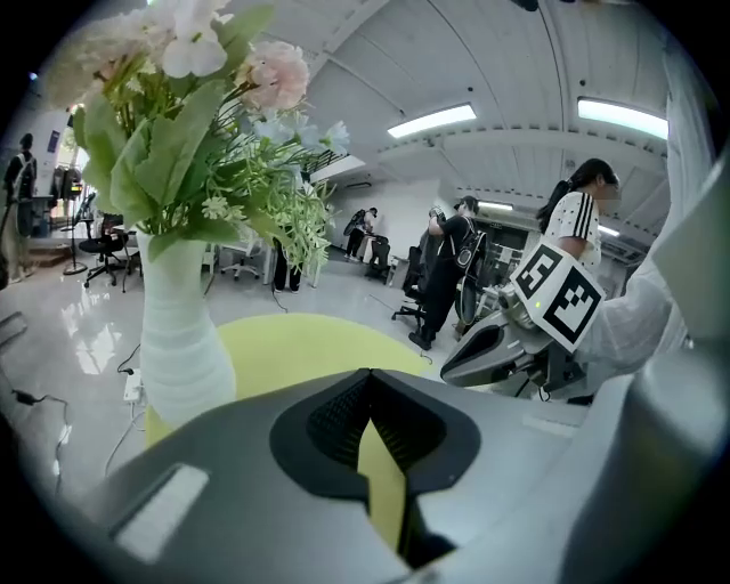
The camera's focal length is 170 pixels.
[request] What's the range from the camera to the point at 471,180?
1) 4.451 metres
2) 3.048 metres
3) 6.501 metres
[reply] 2) 3.048 metres
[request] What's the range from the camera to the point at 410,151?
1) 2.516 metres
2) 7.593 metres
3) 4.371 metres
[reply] 1) 2.516 metres
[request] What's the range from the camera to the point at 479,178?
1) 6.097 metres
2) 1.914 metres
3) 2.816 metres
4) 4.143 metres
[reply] 3) 2.816 metres
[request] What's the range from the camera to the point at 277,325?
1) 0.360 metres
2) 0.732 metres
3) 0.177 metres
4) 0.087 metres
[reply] 1) 0.360 metres
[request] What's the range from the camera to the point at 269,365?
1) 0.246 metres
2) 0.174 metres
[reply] 1) 0.246 metres
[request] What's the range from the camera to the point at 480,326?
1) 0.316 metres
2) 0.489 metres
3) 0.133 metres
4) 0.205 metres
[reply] 4) 0.205 metres
